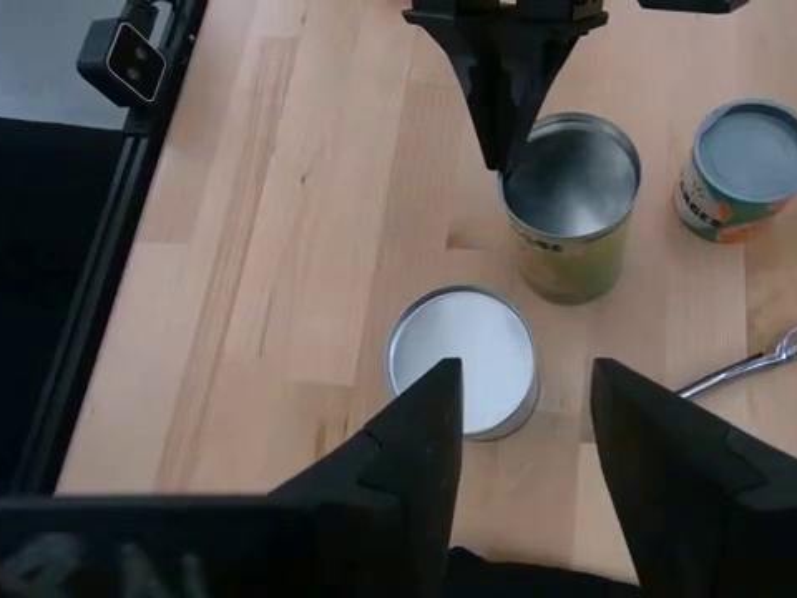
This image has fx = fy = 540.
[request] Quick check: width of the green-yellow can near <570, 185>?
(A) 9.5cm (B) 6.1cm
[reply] B
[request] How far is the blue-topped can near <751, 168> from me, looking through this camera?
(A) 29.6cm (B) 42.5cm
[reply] A
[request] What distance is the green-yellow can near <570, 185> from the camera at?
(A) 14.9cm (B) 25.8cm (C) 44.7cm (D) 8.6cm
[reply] B
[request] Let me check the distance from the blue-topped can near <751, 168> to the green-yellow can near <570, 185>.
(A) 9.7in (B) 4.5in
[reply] B
